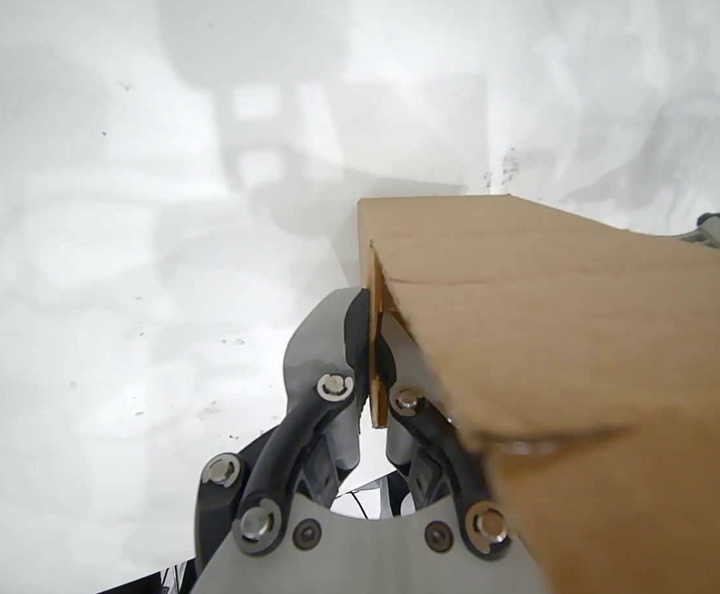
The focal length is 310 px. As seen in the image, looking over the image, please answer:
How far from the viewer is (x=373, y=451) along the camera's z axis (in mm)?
296

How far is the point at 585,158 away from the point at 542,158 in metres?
0.04

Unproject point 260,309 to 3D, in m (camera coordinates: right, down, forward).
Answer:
(-0.058, 0.008, 0.184)

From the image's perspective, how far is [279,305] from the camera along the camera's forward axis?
0.19m

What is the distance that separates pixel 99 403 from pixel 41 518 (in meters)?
0.15

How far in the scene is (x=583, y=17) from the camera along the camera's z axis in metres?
0.15

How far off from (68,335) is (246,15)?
0.17 meters

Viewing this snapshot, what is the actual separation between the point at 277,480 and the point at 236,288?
130mm

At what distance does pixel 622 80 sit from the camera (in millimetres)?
173

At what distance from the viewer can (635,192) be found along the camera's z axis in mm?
220

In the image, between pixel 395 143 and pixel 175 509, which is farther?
pixel 175 509

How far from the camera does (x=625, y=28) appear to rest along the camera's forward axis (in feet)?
0.52

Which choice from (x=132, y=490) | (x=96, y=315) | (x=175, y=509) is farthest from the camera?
(x=175, y=509)

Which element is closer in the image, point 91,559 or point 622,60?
point 622,60

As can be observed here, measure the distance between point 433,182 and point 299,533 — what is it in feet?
0.56

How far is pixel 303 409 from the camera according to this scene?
79mm

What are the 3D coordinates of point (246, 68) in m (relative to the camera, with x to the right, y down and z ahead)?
(-0.046, -0.092, 0.128)

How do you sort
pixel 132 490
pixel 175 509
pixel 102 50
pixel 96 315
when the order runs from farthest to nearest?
pixel 175 509, pixel 132 490, pixel 96 315, pixel 102 50

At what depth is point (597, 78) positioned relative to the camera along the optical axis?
0.555 feet

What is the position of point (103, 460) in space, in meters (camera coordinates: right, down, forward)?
(-0.182, 0.115, 0.207)

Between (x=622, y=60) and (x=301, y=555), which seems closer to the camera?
(x=301, y=555)

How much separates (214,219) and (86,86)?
66mm

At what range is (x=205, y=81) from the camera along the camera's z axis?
0.13 meters
